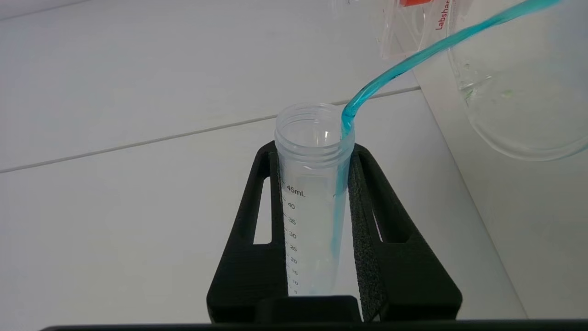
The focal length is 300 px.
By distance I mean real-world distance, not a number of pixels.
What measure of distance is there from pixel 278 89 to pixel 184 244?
0.23 meters

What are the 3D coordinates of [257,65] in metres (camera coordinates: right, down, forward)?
(-0.047, -0.141, 0.425)

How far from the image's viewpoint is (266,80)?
412 millimetres

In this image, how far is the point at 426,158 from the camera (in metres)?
0.36

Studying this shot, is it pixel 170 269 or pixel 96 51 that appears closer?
pixel 170 269

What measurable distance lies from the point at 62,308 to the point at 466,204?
465 mm

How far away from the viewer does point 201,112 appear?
401 mm

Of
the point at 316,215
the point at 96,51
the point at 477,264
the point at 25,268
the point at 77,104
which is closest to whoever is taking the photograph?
the point at 316,215

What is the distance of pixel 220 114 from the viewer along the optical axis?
15.62 inches

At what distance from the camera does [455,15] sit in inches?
10.56

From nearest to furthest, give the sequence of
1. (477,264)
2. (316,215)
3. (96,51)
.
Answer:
(316,215) → (477,264) → (96,51)

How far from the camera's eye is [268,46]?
1.433ft

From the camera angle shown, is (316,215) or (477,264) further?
(477,264)

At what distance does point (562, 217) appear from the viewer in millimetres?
236

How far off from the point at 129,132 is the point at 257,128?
177 millimetres

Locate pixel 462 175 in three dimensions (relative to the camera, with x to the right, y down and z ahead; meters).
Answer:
(0.203, 0.015, 0.349)

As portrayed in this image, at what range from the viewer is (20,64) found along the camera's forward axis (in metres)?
0.48

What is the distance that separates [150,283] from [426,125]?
380 mm

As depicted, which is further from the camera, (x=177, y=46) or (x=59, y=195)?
(x=177, y=46)

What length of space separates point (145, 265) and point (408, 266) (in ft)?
1.09

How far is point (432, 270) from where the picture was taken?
0.07 meters

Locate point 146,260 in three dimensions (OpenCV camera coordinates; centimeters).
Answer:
(-16.3, 10.9, 33.2)

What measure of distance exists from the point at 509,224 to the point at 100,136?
0.51m
